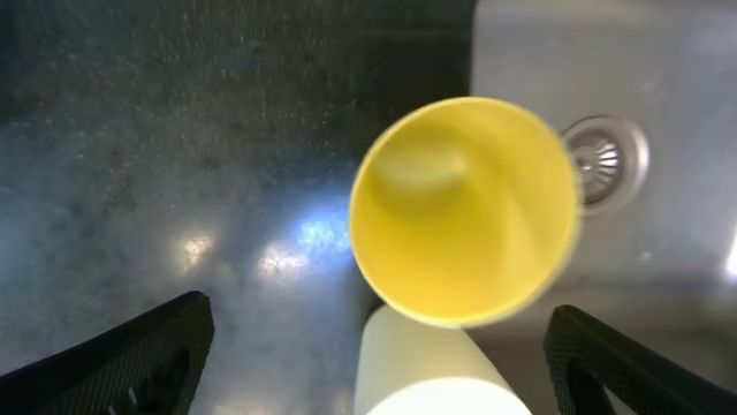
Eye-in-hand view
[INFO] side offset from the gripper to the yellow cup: 4.5 centimetres right
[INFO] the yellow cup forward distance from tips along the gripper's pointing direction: 10.2 centimetres
